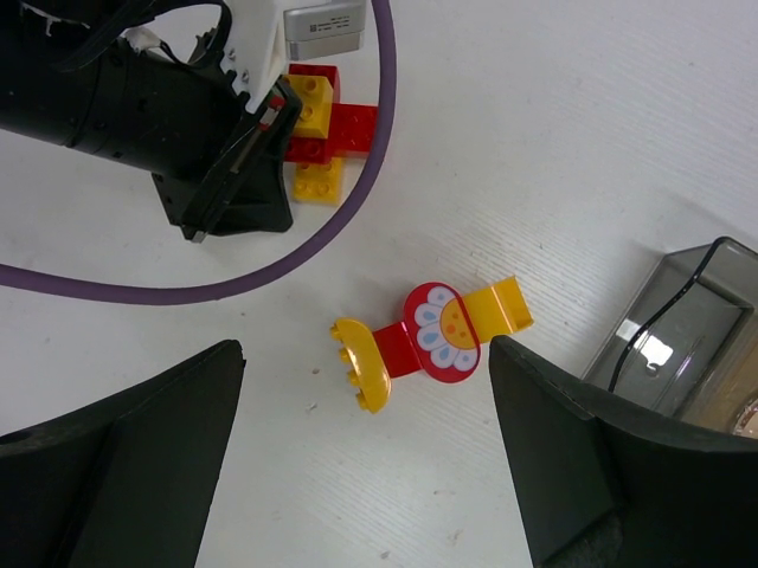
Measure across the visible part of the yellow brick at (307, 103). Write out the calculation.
Physical span: about 3.4 cm
Edge pixels: (306, 137), (309, 76)
Span in the image = sqrt((309 - 306)^2 + (137 - 76)^2) = 61 px
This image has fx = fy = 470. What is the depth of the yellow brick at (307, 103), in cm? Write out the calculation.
Distance from the camera = focal length * physical span / span in the image = 470 * 3.4 / 61 = 26.2 cm
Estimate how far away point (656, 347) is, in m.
0.326
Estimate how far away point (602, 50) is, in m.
0.334
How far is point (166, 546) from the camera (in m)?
0.097
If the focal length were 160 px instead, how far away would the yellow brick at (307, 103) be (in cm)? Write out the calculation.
Distance from the camera = focal length * physical span / span in the image = 160 * 3.4 / 61 = 8.9 cm
